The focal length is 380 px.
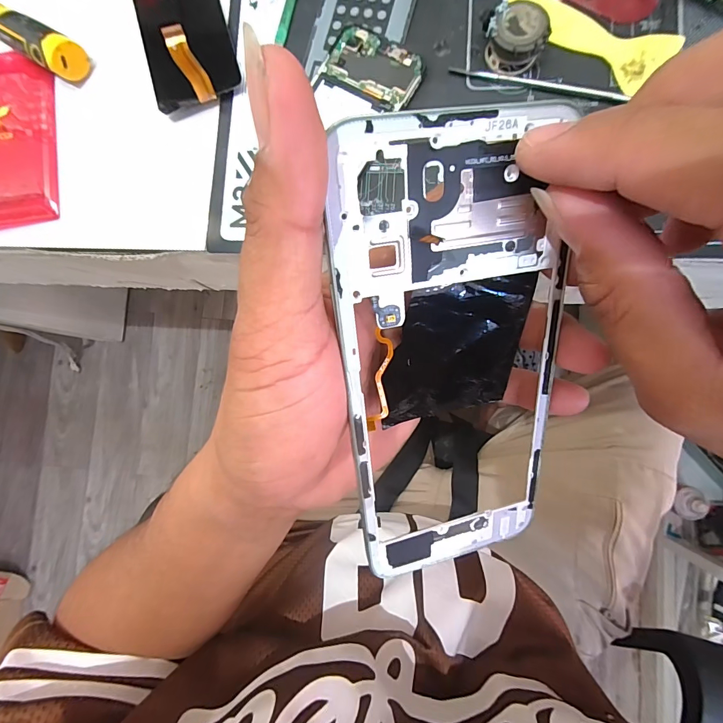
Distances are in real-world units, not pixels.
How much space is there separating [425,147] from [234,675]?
0.287 meters

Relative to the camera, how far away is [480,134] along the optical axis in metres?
0.100

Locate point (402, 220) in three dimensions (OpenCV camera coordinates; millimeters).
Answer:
(11, -39, 105)

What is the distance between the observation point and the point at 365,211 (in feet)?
0.335

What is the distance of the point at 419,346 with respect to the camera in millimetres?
131

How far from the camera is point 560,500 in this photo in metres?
0.415

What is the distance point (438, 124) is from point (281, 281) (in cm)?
5.7

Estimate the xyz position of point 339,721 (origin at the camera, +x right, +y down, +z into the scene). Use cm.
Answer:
(-1.0, 16.9, 17.8)

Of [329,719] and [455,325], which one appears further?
[329,719]

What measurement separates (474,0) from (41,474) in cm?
149.2

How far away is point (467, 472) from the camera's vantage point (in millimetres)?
459

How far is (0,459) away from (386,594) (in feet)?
4.681

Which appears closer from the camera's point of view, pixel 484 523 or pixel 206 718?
pixel 484 523

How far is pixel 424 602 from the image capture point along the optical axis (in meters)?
0.262

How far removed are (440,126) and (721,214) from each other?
0.206 ft

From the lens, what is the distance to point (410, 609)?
0.265 metres

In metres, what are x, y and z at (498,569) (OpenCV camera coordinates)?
(0.105, 0.160, 0.293)

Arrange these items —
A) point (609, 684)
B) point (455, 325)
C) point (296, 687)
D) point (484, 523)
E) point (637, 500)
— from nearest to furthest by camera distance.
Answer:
1. point (455, 325)
2. point (484, 523)
3. point (296, 687)
4. point (637, 500)
5. point (609, 684)

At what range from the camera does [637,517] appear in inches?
15.90

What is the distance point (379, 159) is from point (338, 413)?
7.2cm

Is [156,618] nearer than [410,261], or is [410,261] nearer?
[410,261]

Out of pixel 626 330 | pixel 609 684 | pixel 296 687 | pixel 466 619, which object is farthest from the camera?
pixel 609 684

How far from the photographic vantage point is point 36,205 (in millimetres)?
315
